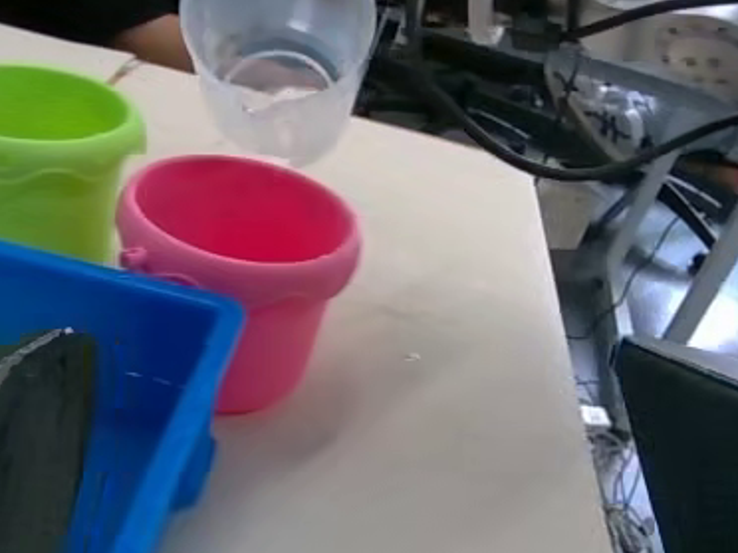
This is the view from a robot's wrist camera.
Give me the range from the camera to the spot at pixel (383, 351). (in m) 0.43 m
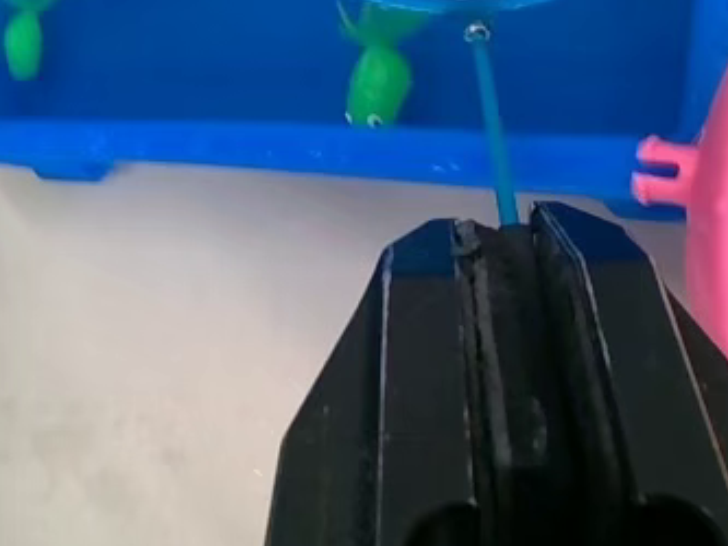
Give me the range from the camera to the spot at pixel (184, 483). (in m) 0.30 m
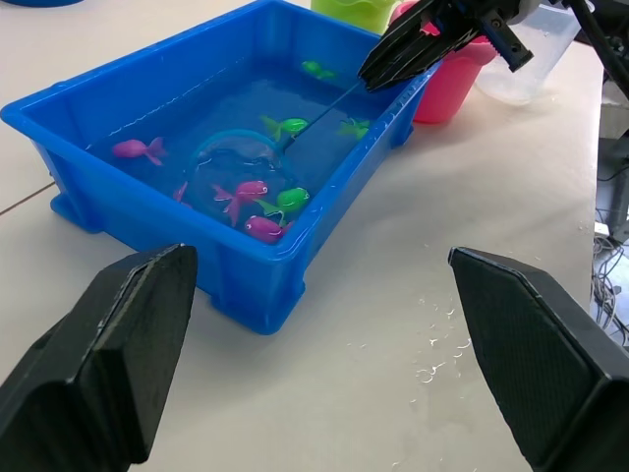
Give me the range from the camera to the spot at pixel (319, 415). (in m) 0.21 m
